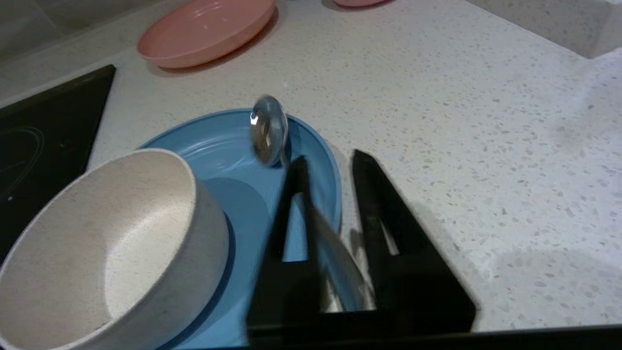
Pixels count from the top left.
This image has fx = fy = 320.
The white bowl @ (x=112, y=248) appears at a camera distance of 8.9in.
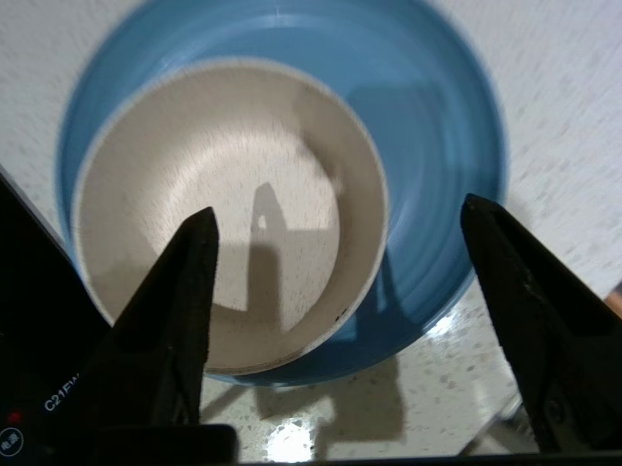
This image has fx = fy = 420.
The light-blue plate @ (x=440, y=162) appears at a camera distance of 7.2in.
